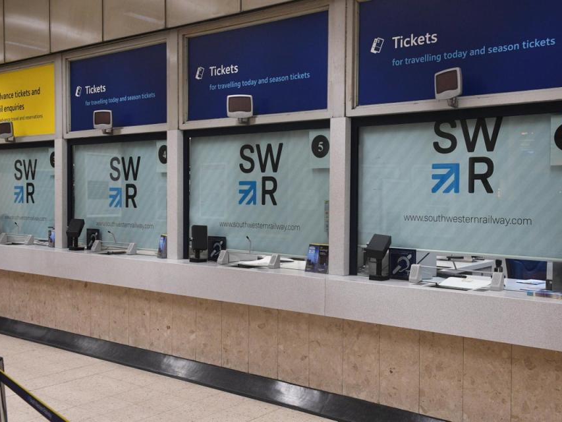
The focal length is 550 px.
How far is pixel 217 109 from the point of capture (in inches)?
200

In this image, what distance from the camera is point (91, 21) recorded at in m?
5.86

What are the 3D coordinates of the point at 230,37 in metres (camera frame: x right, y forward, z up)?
(-0.46, 5.00, 1.58)

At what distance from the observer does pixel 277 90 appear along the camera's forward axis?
470 centimetres

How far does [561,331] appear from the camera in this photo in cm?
312

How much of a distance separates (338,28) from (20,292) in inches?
197

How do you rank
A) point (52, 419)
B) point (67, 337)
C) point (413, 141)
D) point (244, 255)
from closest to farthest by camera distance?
point (52, 419), point (413, 141), point (244, 255), point (67, 337)

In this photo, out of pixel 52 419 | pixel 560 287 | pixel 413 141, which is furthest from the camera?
pixel 413 141

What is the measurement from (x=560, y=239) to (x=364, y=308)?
54.0 inches

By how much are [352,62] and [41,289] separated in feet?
15.0

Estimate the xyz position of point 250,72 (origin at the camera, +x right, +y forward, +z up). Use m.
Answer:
(-0.27, 4.88, 1.23)

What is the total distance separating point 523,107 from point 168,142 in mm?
3231

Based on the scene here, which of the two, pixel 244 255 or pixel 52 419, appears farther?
pixel 244 255

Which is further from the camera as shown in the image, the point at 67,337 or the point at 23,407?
the point at 67,337

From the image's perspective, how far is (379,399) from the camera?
3989 millimetres

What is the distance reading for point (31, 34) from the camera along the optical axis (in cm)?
648

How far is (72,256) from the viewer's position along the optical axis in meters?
5.86

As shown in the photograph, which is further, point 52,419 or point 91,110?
point 91,110

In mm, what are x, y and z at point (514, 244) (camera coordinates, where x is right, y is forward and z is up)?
(1558, 3618, -227)

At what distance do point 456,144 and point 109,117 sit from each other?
3.59m

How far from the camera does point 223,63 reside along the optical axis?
5044mm

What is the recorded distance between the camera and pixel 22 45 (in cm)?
659

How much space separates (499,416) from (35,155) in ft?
19.5
